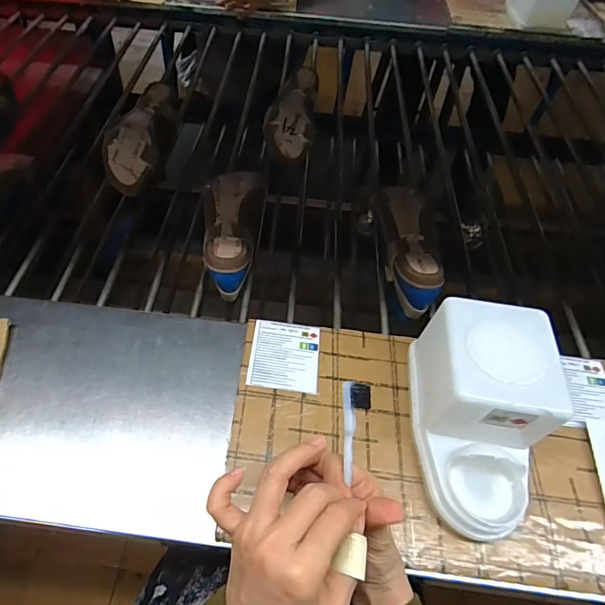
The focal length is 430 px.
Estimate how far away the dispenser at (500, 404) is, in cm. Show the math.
Edge pixels: (485, 302), (496, 541)
Actual size parallel to the image plane ~ 21.8 cm
Size in the image = sqrt((496 - 485)**2 + (541 - 302)**2) = 239 px
Distance from the camera = focal length * actual size / size in the image = 430 * 21.8 / 239 = 39.2 cm
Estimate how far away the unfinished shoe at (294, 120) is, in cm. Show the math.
Edge pixels: (301, 67), (294, 162)
Actual size parallel to the image plane ~ 18.3 cm
Size in the image = sqrt((301 - 294)**2 + (162 - 67)**2) = 95 px
Distance from the camera = focal length * actual size / size in the image = 430 * 18.3 / 95 = 82.8 cm
